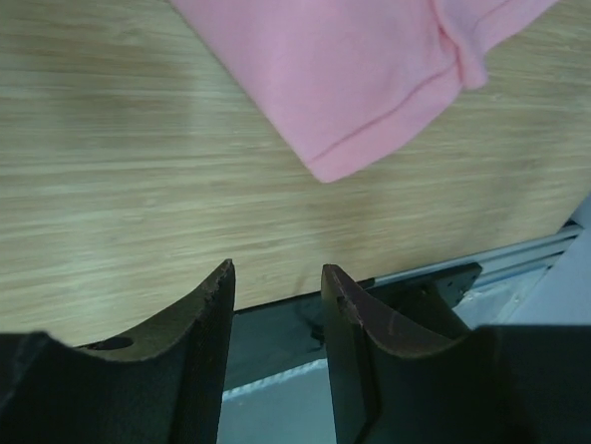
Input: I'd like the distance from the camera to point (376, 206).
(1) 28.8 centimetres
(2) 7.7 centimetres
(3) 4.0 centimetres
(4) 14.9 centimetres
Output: (1)
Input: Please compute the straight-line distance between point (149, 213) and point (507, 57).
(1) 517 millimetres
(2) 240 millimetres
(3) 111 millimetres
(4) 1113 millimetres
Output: (2)
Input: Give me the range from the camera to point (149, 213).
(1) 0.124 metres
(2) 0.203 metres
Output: (2)
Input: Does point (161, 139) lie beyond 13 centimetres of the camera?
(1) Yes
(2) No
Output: (1)
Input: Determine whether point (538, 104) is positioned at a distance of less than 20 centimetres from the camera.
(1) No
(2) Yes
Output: (1)
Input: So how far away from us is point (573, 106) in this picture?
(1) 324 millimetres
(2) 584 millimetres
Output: (1)
